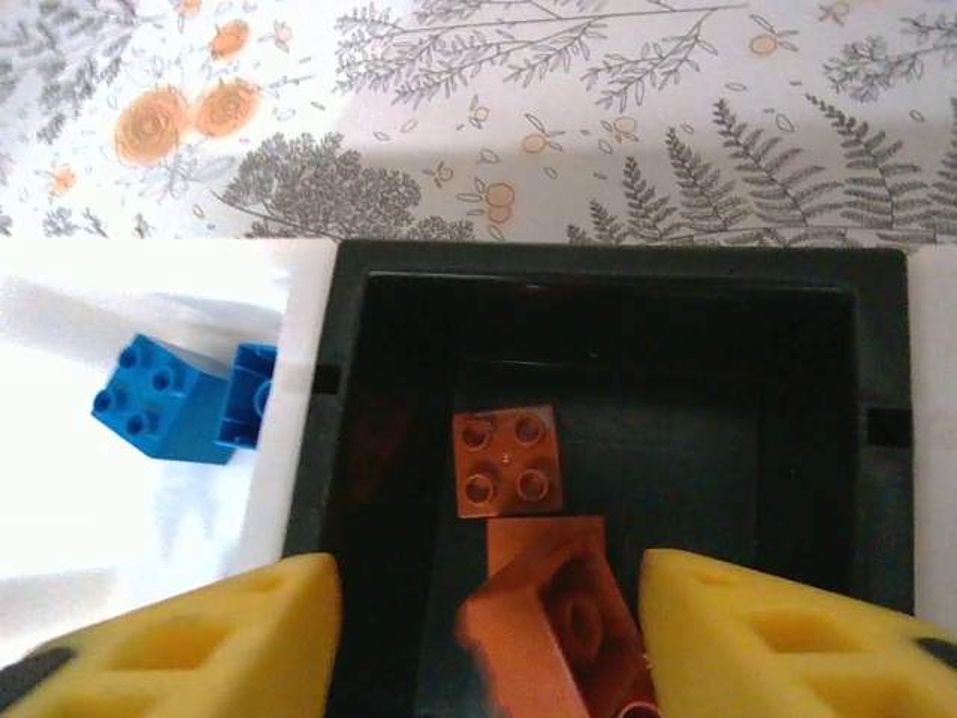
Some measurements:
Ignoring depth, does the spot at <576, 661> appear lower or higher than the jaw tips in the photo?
Lower
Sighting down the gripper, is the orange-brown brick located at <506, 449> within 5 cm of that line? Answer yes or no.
Yes
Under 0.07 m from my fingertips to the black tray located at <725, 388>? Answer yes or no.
No
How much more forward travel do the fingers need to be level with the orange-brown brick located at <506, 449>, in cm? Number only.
7.6
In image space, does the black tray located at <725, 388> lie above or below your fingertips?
Above
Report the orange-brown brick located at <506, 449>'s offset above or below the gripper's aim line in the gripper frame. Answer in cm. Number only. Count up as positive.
-2.6
